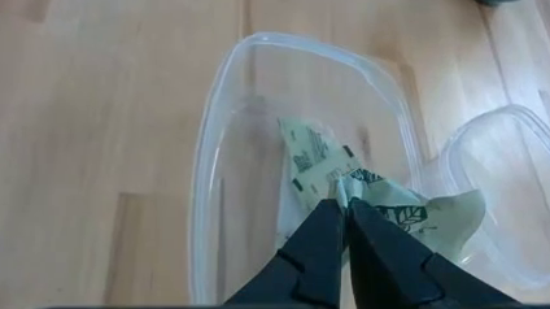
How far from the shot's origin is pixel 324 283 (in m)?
0.065

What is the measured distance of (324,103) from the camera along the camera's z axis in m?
0.247

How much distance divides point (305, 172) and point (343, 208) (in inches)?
4.31

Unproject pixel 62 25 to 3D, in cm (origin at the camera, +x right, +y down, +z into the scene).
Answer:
(-10.1, -6.2, 21.1)

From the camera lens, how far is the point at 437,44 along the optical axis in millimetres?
311

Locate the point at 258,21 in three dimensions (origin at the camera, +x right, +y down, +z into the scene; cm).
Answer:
(-0.9, -8.0, 25.6)

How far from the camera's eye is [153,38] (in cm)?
22.6

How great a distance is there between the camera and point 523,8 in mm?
383

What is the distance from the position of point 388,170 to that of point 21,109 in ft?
0.600

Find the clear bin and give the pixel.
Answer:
(215, 127)

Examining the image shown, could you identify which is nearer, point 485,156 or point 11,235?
point 11,235

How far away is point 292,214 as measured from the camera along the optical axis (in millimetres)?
206

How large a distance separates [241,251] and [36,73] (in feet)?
0.396

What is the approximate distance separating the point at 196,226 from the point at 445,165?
117mm

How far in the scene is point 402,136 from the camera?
257 millimetres

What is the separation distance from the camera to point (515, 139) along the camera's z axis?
29.6cm

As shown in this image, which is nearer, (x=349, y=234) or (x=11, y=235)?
(x=349, y=234)
